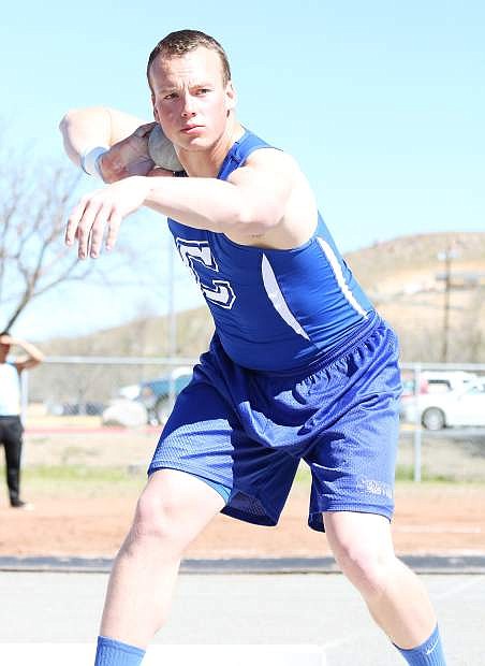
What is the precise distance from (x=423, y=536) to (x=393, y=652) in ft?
18.2

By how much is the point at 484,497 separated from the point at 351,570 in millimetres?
12259

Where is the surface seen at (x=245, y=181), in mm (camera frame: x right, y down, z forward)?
(7, -385, 3080)

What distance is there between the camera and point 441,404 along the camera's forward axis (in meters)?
20.1

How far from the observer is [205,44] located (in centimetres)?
334

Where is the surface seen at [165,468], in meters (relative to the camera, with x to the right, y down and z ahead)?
(-0.23, 0.41, 3.65)

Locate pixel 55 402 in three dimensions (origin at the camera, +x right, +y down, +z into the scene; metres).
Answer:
(-3.45, 1.28, 22.39)

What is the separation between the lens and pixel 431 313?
259ft

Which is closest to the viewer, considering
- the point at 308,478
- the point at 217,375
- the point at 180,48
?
the point at 180,48

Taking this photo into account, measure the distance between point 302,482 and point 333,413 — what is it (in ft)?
44.5

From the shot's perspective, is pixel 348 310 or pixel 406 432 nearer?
pixel 348 310

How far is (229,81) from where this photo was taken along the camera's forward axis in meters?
3.45

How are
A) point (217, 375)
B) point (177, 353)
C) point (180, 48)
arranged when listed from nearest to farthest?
point (180, 48) → point (217, 375) → point (177, 353)

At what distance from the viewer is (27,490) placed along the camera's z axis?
1534 centimetres

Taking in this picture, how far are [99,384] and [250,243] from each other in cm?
2047

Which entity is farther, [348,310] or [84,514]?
[84,514]

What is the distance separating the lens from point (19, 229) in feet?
82.5

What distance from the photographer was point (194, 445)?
3695 mm

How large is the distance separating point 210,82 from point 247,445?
1.14 m

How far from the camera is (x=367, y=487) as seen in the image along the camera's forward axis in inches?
142

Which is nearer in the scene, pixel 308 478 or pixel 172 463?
pixel 172 463

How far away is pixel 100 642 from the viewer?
11.4ft

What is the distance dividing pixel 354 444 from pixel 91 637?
2.13 metres
